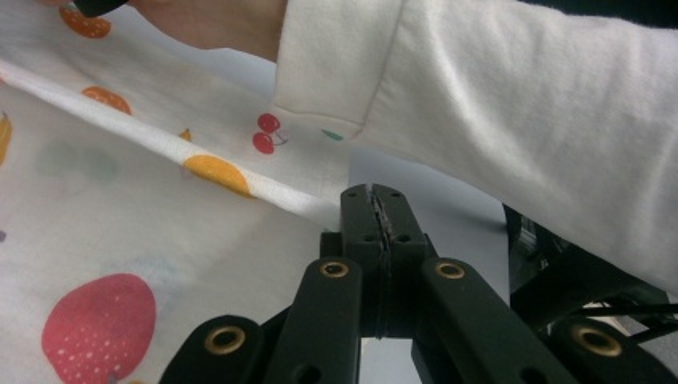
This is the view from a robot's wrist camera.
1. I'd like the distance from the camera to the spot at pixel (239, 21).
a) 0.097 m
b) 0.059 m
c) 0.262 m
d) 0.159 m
d)
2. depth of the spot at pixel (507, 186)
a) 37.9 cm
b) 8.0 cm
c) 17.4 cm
c)
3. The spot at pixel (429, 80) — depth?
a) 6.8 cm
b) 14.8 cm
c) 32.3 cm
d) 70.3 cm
b)
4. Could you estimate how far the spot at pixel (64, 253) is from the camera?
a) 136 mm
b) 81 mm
a)
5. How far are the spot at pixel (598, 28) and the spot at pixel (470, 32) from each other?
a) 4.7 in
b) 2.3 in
b)
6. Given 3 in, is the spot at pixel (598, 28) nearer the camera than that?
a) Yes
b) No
b)
